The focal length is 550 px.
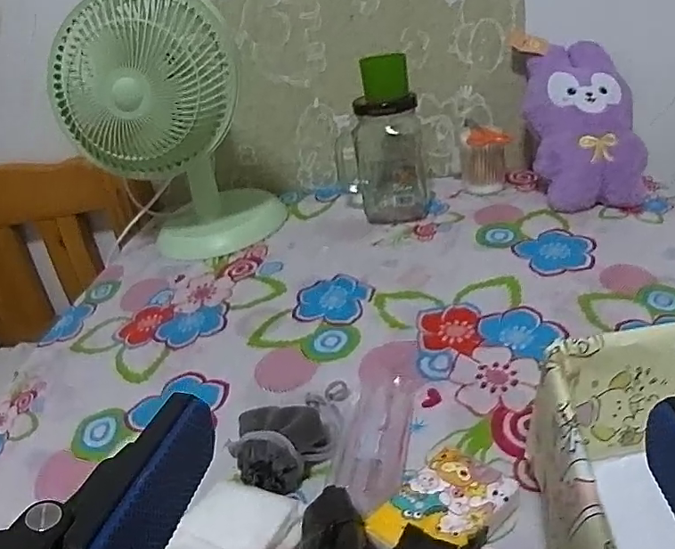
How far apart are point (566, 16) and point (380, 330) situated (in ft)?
1.555

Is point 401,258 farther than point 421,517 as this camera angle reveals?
Yes

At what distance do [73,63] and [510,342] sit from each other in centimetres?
49.4

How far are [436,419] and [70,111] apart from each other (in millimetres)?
468

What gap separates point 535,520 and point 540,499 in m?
0.014

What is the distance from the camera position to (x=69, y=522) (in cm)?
7.6

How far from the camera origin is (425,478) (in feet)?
0.910

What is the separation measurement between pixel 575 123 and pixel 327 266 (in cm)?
31.6

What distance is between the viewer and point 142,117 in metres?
0.507

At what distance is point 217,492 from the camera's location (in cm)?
29.7

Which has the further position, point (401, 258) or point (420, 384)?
point (401, 258)

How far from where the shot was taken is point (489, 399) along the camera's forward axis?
355 millimetres

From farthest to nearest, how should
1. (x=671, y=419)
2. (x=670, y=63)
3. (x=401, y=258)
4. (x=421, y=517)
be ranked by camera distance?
(x=670, y=63) → (x=401, y=258) → (x=421, y=517) → (x=671, y=419)

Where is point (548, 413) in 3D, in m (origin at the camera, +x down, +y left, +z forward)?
(0.063, -0.092, 0.226)

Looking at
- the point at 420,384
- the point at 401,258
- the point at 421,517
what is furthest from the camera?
the point at 401,258

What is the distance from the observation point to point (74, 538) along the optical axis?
73 millimetres

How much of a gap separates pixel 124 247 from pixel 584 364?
0.621m

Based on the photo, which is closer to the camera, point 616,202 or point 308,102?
point 616,202

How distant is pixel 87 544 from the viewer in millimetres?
72

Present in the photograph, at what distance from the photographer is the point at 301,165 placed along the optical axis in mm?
754

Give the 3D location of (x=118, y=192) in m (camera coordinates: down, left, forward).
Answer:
(-0.115, 0.328, 0.766)

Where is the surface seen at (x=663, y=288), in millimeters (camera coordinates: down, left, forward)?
(15, -280, 416)

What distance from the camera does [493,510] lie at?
0.831ft
